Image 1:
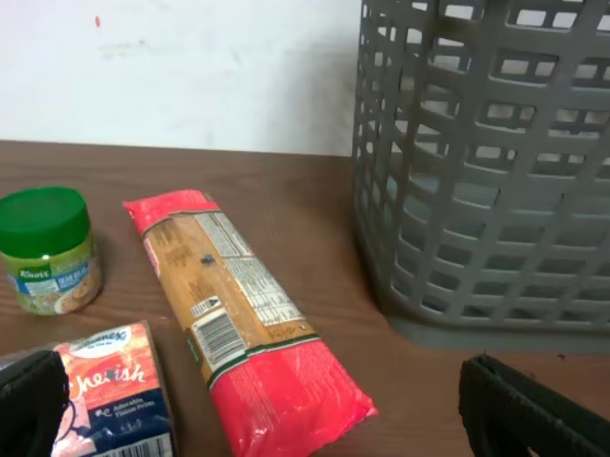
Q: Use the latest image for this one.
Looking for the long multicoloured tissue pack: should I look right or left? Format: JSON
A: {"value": "left"}
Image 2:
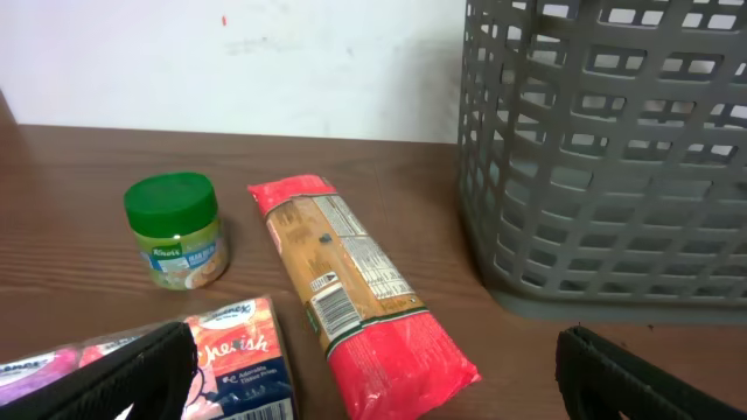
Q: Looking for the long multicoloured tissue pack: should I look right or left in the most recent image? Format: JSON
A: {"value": "left"}
